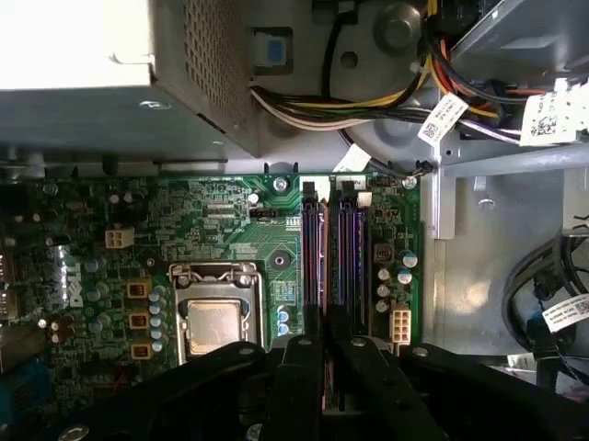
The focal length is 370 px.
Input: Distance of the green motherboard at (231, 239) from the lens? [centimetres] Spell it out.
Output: Twenty-one centimetres
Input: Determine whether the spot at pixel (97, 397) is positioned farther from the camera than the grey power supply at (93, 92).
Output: Yes
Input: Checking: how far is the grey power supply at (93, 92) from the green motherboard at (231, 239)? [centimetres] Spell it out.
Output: Fifteen centimetres
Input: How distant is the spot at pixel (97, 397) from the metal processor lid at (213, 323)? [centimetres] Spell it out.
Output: Nine centimetres
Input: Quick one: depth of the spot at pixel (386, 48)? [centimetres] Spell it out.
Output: Twenty-one centimetres
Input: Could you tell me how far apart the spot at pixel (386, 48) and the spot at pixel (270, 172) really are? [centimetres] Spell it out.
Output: Ten centimetres
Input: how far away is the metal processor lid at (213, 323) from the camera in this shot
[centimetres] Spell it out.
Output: Twenty-one centimetres
